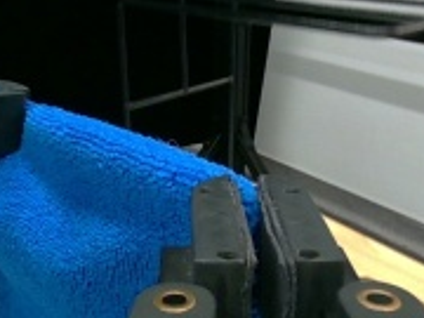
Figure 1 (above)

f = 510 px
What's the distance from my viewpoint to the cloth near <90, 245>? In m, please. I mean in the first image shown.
0.157m
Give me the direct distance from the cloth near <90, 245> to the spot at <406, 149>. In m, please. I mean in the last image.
1.479m
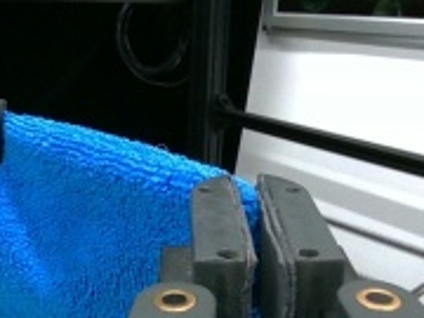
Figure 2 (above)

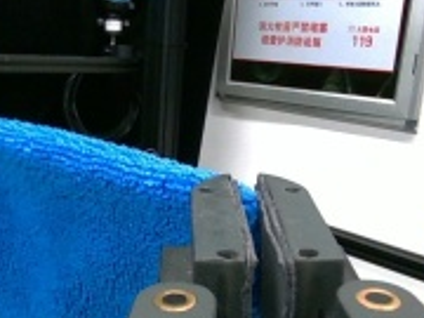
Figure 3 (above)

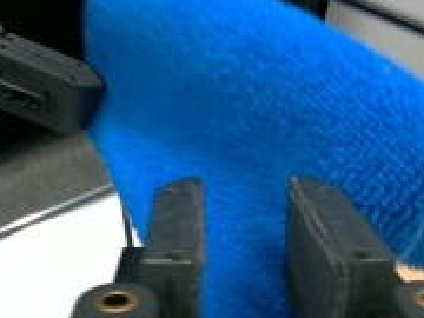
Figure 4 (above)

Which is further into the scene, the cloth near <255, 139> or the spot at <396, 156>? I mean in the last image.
The cloth near <255, 139>
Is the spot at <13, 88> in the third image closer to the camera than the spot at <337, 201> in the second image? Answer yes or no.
Yes
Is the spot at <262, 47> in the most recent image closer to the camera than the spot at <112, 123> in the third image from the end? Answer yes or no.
Yes
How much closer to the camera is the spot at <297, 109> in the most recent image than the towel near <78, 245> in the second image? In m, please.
0.045m
